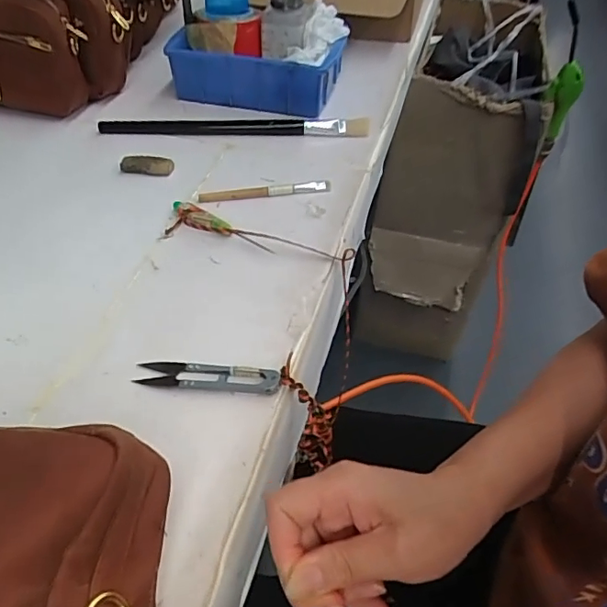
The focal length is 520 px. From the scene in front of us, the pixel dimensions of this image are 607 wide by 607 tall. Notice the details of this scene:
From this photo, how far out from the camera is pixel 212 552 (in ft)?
0.95

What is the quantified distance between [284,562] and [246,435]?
9.8 centimetres

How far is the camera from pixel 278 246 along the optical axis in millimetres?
462

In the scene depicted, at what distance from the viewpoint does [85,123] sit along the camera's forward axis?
0.62 m

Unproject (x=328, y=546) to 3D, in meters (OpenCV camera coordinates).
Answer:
(0.013, 0.124, 0.267)

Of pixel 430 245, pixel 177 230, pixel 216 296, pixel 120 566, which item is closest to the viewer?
pixel 120 566

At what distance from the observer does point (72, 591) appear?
0.741ft

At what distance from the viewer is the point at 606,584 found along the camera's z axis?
0.878 feet

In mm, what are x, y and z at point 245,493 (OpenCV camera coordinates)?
(-35, 116, 319)

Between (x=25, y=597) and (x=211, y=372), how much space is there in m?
0.18

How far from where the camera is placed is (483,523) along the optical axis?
0.945 feet

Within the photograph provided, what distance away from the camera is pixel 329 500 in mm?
267

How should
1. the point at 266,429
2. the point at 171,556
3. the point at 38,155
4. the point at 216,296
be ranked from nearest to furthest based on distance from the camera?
the point at 171,556 < the point at 266,429 < the point at 216,296 < the point at 38,155

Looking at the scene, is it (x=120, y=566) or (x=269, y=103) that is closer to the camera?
(x=120, y=566)

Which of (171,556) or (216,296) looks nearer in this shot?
(171,556)

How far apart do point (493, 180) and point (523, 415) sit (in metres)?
0.73

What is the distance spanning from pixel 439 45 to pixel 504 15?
0.19 metres

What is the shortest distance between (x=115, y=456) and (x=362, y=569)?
13.4 centimetres

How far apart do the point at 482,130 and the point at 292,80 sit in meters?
0.45

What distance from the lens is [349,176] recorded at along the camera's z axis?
543 mm

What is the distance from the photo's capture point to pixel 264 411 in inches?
14.16

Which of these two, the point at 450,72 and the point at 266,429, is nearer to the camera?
the point at 266,429

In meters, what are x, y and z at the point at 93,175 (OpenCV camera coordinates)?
(-0.229, -0.139, 0.568)
